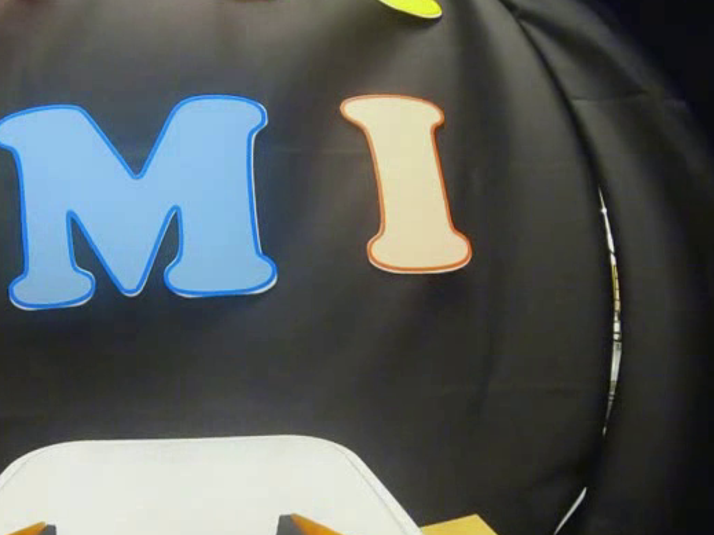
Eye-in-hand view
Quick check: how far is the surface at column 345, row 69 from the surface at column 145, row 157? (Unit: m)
About 0.321 metres apart.
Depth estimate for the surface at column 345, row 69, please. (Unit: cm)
The camera is 58.7 centimetres from the surface at column 345, row 69.
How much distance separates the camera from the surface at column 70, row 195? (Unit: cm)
Approximately 43.1 centimetres.
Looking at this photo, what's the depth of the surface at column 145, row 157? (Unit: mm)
Depth: 471 millimetres.
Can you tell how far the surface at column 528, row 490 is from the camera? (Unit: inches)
I'd estimate 26.9 inches.
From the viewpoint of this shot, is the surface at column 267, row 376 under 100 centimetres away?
Yes
